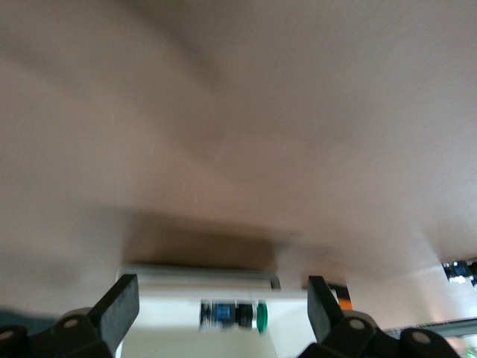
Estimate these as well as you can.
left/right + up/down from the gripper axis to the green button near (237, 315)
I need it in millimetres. Right 4 mm, down 199 mm.
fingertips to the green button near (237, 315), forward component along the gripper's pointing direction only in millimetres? 321 mm.
